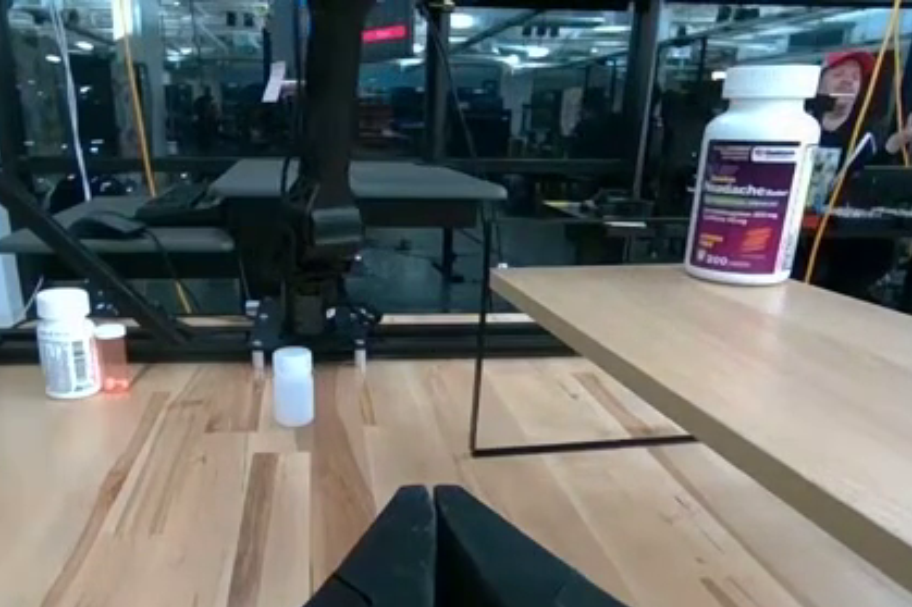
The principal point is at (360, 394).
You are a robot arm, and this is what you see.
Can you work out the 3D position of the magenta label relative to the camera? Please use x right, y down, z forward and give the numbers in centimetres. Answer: 22.9, -10.2, 42.9
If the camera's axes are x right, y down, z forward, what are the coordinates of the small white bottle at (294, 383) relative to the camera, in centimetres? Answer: -6.3, -0.5, 58.4
